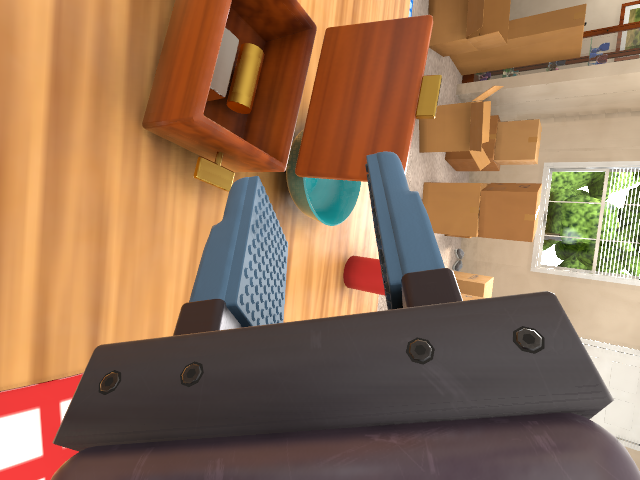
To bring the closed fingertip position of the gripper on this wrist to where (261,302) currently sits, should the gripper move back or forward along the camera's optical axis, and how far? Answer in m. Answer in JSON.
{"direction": "back", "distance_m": 0.028}

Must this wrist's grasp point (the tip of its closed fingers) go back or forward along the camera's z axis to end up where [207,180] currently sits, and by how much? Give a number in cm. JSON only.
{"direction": "forward", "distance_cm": 17.5}

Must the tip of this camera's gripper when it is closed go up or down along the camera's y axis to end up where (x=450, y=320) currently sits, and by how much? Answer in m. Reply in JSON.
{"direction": "down", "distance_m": 0.028}

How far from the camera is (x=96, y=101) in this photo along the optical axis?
0.266 m

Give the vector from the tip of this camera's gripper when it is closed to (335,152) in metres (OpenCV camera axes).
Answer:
(0.014, -0.069, 0.195)

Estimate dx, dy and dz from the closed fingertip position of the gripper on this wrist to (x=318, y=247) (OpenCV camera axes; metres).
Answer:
(-0.003, 0.025, 0.403)

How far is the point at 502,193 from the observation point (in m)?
2.756

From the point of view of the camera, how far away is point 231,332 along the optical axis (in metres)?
0.071

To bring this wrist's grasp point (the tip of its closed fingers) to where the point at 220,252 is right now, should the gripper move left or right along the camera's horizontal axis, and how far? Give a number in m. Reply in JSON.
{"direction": "left", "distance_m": 0.029}

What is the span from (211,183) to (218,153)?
0.029 meters

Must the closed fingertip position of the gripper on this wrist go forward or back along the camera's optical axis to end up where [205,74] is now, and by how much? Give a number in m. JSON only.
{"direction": "forward", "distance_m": 0.127}

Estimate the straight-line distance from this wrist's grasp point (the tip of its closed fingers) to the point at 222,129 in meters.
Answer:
0.179

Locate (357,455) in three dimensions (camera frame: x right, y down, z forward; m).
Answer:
(0.006, 0.032, 0.052)

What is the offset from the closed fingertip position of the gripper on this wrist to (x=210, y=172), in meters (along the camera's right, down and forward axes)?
(-0.098, -0.047, 0.176)

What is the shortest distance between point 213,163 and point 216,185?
0.020 metres

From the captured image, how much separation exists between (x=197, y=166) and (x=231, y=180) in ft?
0.122

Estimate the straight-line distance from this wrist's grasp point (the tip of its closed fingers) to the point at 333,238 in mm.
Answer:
436

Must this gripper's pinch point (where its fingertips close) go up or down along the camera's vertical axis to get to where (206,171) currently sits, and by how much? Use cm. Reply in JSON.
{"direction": "up", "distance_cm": 4.7}

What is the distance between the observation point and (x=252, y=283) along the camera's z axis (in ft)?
0.315

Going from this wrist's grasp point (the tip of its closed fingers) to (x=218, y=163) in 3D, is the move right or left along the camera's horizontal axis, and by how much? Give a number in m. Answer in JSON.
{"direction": "left", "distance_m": 0.093}
